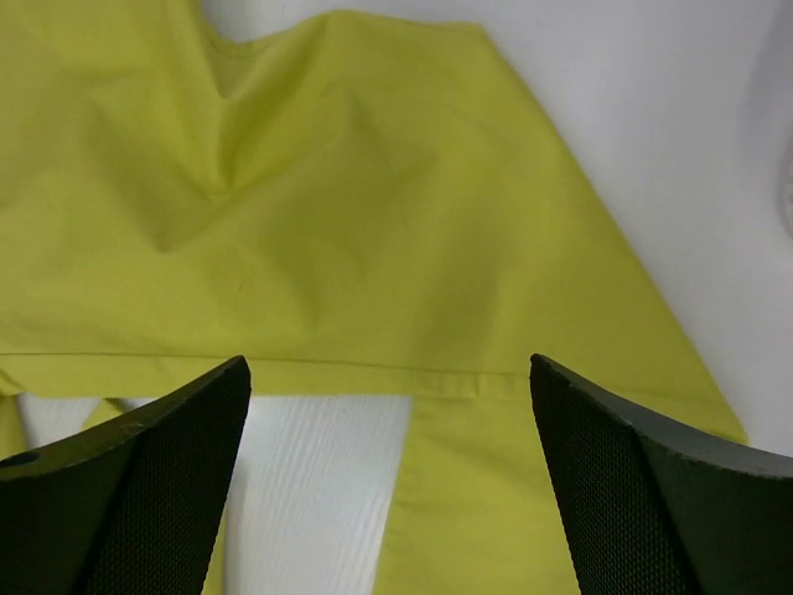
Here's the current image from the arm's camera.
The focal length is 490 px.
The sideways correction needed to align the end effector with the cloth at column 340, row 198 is 3 centimetres left.
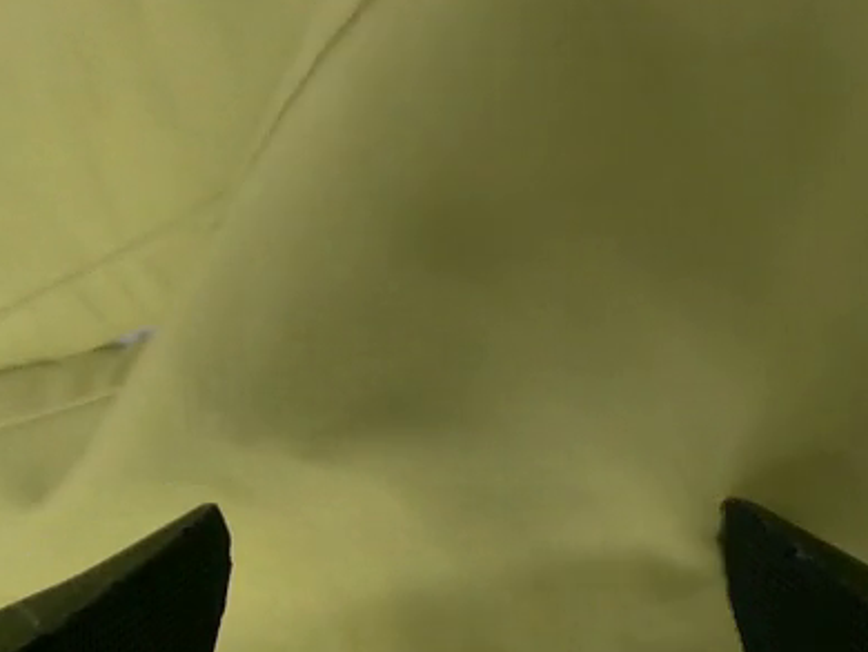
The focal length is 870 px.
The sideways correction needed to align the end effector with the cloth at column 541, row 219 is 1 centimetre right.
